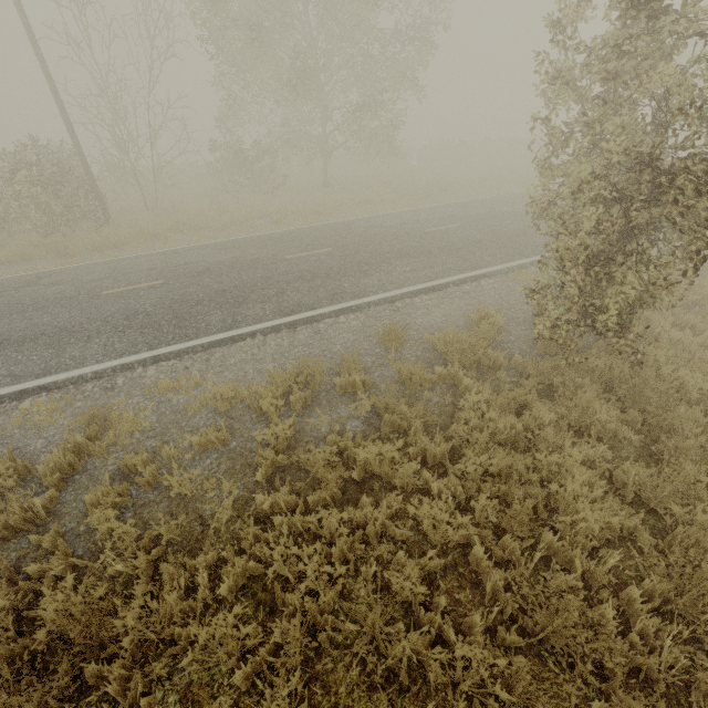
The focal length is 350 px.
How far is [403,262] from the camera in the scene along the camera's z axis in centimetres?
1009

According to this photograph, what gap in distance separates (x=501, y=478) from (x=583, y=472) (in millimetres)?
886

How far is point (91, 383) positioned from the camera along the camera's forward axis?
255 inches

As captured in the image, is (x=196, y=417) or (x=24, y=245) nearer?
(x=196, y=417)

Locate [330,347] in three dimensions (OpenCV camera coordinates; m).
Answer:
(-0.48, -0.12, 7.09)

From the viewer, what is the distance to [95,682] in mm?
3088

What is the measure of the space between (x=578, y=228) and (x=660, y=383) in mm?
3078

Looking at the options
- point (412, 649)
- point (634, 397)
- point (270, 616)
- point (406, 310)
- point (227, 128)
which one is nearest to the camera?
point (412, 649)

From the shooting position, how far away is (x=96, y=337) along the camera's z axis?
7457 mm

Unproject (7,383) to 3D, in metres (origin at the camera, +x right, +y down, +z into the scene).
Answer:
(-6.24, 0.53, 6.37)

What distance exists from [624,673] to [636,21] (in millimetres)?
7769

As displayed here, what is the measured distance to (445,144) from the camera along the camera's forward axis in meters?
27.2

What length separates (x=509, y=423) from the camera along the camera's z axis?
4.93 metres

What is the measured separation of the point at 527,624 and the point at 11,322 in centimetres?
1114

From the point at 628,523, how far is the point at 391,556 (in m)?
2.62

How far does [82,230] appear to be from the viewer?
15383 millimetres

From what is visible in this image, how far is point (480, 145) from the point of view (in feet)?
93.2

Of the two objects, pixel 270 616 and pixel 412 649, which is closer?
pixel 412 649

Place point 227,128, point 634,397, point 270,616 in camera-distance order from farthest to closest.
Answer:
point 227,128 → point 634,397 → point 270,616

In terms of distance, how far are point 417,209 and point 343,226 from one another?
3873 millimetres

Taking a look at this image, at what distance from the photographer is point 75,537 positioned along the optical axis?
13.6ft

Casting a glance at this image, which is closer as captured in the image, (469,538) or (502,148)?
(469,538)
